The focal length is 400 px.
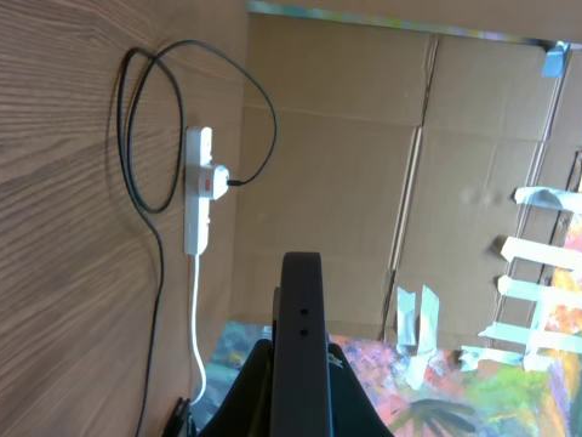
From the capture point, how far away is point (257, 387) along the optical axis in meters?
0.069

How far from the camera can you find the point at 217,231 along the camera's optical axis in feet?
2.831

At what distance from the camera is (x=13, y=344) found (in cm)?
28.9

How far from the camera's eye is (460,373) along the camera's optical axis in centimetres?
111.3

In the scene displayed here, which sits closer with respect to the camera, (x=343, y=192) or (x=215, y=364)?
(x=343, y=192)

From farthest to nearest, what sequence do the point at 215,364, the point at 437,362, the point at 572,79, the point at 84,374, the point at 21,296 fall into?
the point at 215,364, the point at 437,362, the point at 572,79, the point at 84,374, the point at 21,296

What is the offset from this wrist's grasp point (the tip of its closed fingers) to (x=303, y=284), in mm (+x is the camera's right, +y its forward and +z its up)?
(1, 1, 18)

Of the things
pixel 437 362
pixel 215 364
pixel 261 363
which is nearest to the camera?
pixel 261 363

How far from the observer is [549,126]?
0.909 metres

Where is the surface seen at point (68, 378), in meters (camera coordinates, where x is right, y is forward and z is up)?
(-0.202, 0.361, -0.145)

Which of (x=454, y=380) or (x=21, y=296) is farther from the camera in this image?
(x=454, y=380)

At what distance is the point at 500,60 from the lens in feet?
2.891

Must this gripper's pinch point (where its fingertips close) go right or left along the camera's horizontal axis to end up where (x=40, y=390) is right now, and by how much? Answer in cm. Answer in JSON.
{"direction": "left", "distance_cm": 20.6}

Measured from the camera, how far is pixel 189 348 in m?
0.751

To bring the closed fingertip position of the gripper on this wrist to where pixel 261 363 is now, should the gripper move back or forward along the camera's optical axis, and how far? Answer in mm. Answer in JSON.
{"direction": "back", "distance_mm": 17}

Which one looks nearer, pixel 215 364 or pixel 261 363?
pixel 261 363

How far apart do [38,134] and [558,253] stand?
1.132m

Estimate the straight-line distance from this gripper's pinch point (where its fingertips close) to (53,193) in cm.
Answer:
29.2

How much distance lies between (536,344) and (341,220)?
25.75 inches

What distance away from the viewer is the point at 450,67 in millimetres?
896

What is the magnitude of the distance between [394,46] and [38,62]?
79.6cm

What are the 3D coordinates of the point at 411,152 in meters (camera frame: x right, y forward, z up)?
(0.296, 0.957, 0.162)

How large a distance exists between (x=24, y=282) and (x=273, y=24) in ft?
2.639

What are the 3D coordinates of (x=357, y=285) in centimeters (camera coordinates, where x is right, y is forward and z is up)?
(18.0, 106.8, -18.3)

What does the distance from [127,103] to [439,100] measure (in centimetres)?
74.3

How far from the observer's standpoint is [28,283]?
297mm

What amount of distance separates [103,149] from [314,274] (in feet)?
1.116
